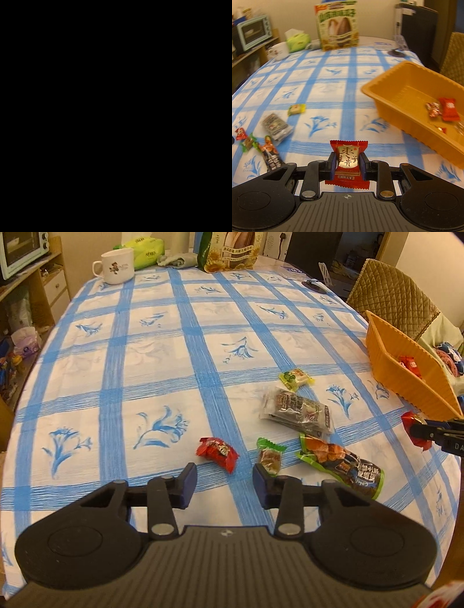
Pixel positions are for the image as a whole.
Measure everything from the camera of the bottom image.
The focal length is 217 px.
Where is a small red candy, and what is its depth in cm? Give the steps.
Position in the image: (217, 453)
Opposite edges: (213, 461), (224, 441)
Size in the image = √((224 − 213)² + (461 − 441)²) = 23 px
Actual size ≈ 2.1 cm
Depth = focal length × actual size / size in the image = 217 × 2.1 / 23 = 19.8 cm
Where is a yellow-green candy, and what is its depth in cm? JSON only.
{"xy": [296, 378], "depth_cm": 26.7}
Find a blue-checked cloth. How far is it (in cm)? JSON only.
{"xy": [162, 371], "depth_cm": 25.5}
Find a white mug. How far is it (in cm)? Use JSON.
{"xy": [117, 265], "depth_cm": 36.5}
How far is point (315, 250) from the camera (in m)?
0.793
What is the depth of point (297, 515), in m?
0.067
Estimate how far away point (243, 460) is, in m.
0.203
